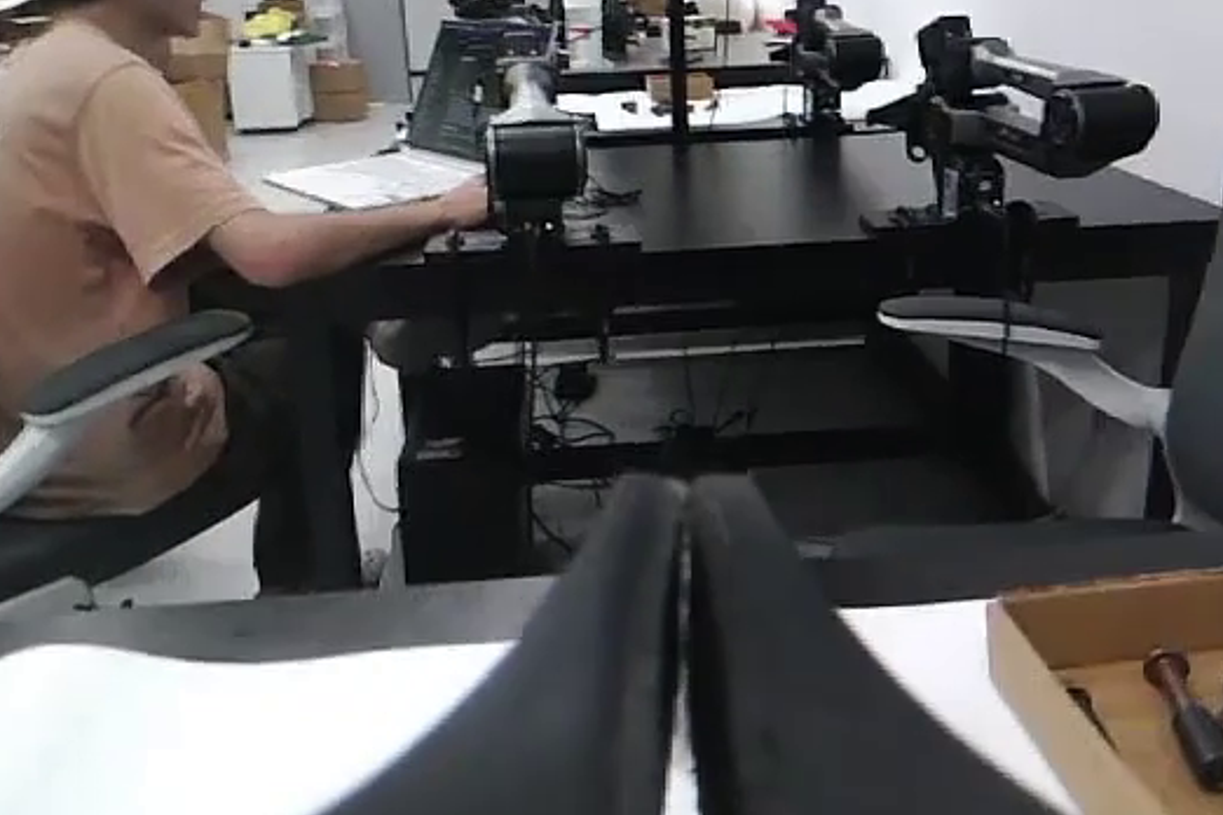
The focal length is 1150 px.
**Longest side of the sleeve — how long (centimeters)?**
20.0 centimetres

